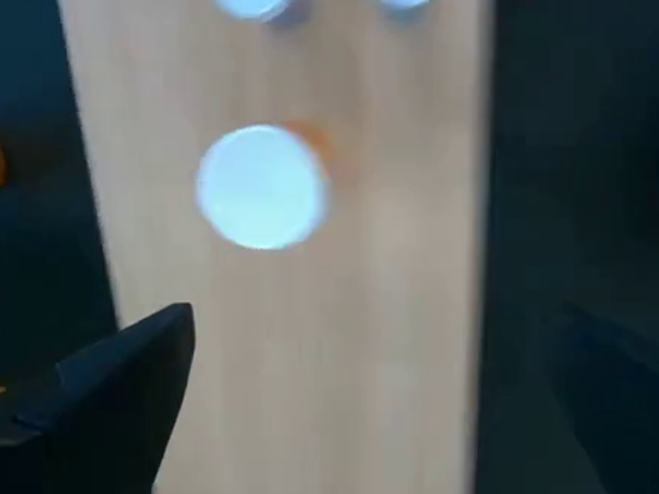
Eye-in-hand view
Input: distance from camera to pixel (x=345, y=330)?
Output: 27.0 cm
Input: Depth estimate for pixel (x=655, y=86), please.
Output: 26.0 cm
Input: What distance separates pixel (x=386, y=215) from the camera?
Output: 24.8 cm
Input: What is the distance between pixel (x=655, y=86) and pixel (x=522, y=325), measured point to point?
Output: 15.2 cm
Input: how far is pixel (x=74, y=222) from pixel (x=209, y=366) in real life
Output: 13.1 cm
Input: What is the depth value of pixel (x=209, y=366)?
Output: 28.9 cm
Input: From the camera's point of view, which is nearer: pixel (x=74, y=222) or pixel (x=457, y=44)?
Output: pixel (x=457, y=44)
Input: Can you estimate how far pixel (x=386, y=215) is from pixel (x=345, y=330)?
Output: 6.8 cm
